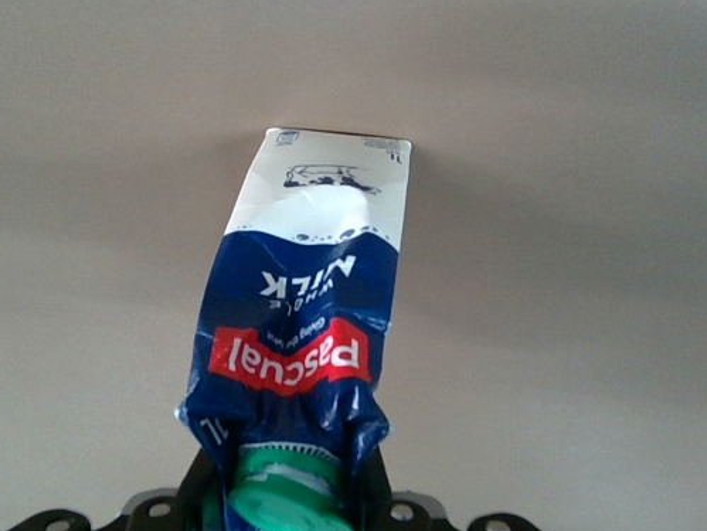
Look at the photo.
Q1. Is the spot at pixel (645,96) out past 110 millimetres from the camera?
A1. yes

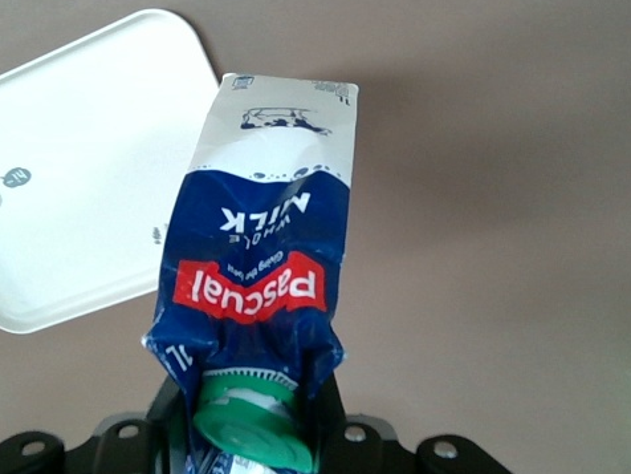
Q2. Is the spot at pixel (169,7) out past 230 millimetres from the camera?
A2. yes

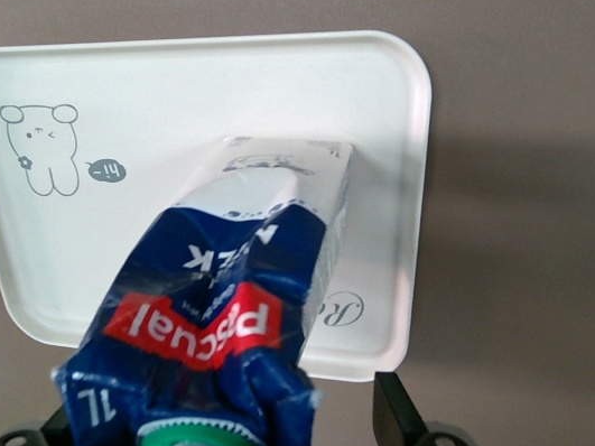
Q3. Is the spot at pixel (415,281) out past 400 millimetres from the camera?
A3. no

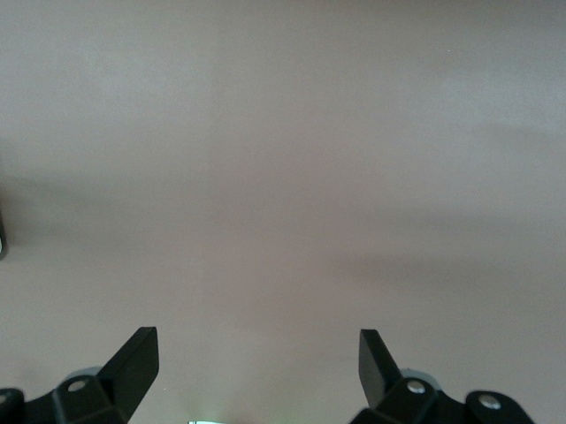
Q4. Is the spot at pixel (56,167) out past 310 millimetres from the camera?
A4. yes

